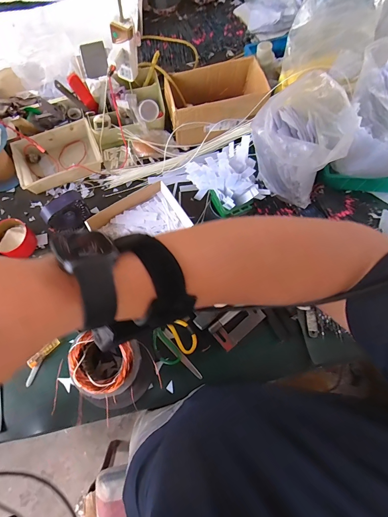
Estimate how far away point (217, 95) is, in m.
0.813
